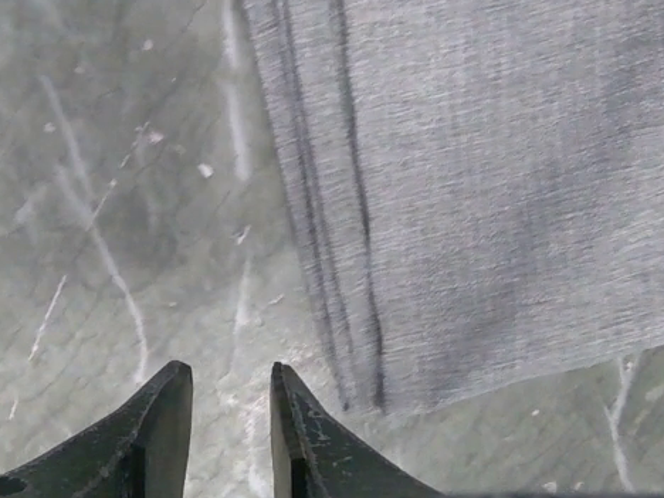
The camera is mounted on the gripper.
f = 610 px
Q1. What's the remaining forward stroke to the cloth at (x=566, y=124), in cm? A rough figure will do.
A1. 6

Q2. Left or right of the gripper: the cloth?
A2. right

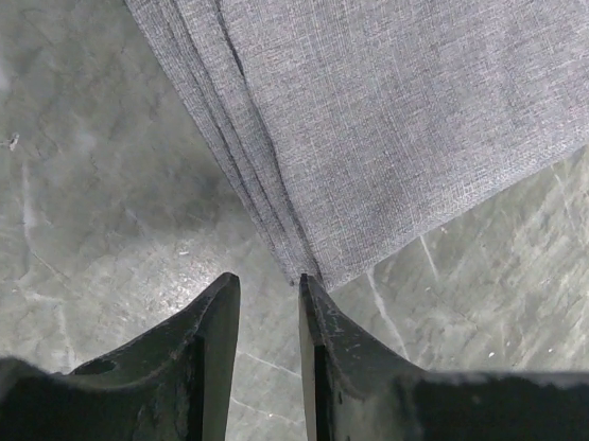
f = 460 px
Q3. What's the remaining forward stroke to the cloth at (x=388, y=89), in cm? A rough figure will do.
A3. 6

Q4. Left or right of the gripper: the cloth?
A4. right

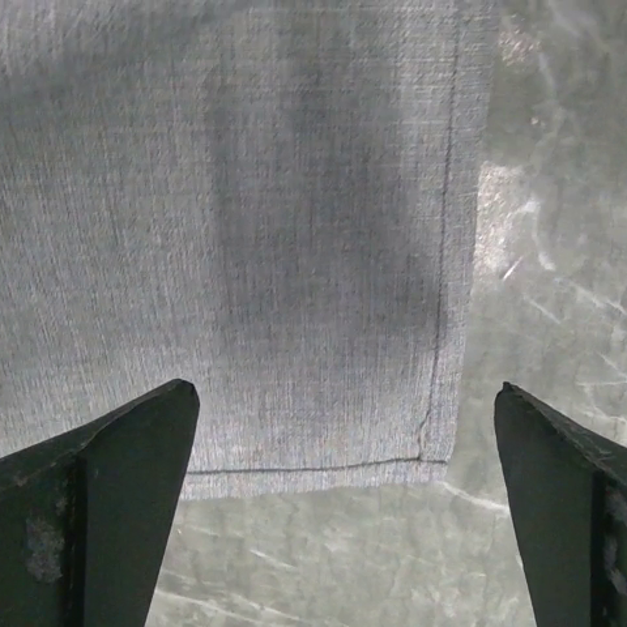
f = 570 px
Q5. What's the remaining forward stroke to the cloth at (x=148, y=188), in cm? A rough figure will do.
A5. 4

Q6. Left or right of the gripper: the cloth?
A6. left

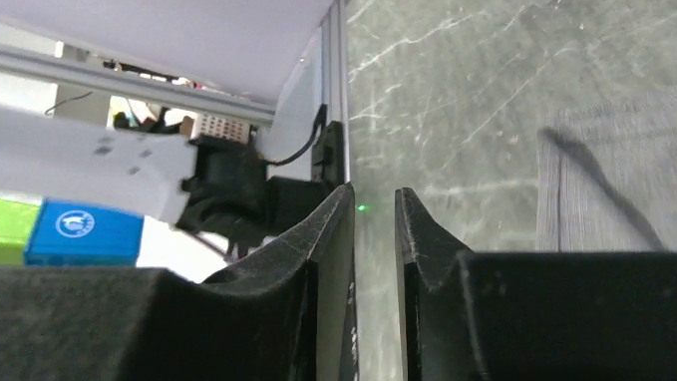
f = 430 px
Q7. What's the remaining forward stroke to the cloth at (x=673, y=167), in cm? A rough figure will do.
A7. 2

Q8. Left or right of the gripper: the cloth?
A8. right

